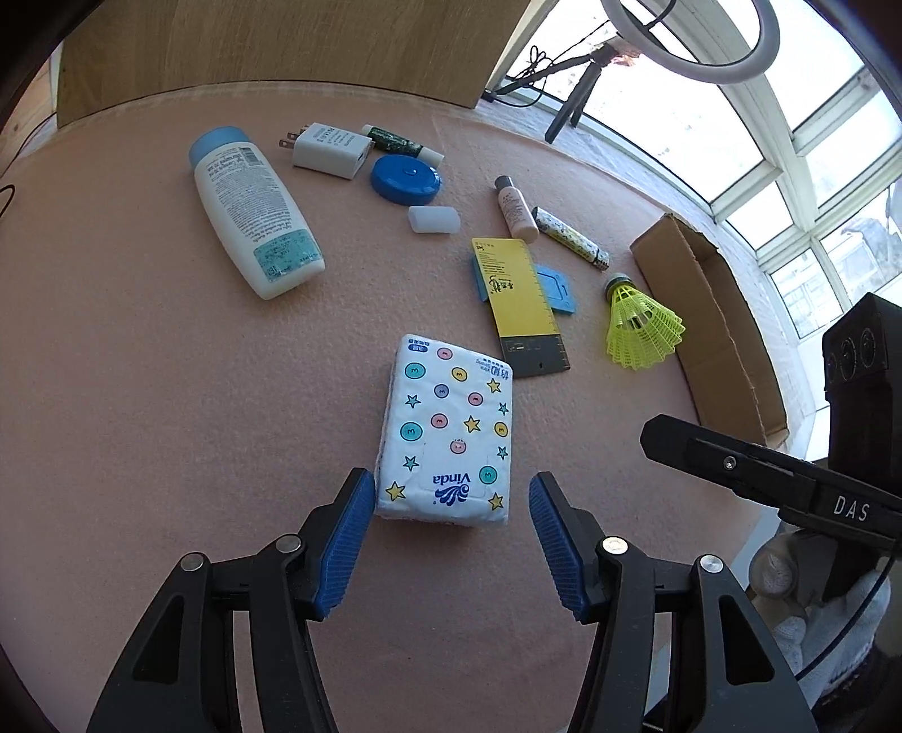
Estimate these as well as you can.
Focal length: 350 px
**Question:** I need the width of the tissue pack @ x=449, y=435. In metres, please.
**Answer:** around 0.053m

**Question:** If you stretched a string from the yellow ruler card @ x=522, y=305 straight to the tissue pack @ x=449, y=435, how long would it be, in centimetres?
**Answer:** around 11.1cm

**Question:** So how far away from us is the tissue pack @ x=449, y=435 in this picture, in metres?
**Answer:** around 0.132m

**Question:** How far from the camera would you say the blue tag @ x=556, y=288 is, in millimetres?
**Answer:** around 233mm

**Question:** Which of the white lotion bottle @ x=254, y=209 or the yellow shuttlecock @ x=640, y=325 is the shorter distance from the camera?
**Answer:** the white lotion bottle

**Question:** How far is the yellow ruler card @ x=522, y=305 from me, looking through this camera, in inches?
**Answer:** around 8.2in

